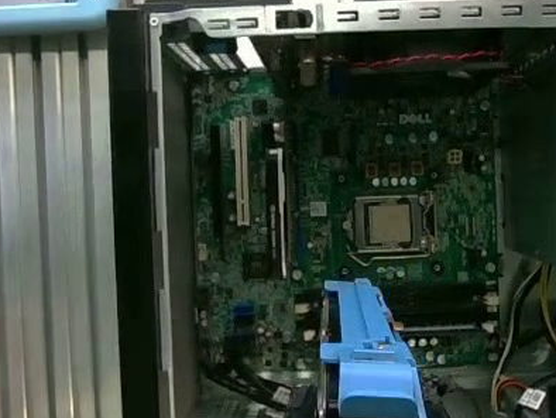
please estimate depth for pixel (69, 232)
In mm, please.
490 millimetres or so.
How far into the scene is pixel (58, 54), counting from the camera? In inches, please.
I'd say 19.0 inches.
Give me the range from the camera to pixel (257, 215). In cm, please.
It's roughly 45.3 centimetres from the lens.
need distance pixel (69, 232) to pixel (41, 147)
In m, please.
roughly 0.075 metres
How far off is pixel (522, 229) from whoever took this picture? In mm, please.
401 millimetres from the camera.
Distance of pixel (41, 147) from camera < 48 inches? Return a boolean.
True
